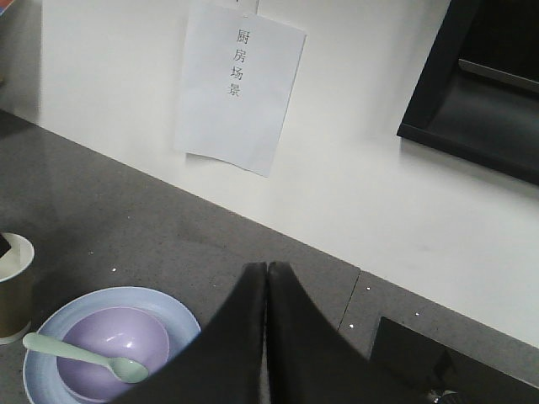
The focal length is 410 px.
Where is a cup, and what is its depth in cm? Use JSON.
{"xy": [15, 277], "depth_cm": 49.5}
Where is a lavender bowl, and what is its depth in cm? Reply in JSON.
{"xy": [130, 332], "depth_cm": 58.1}
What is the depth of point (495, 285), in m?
0.741
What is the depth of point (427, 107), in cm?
60.1
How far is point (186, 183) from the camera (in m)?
0.911
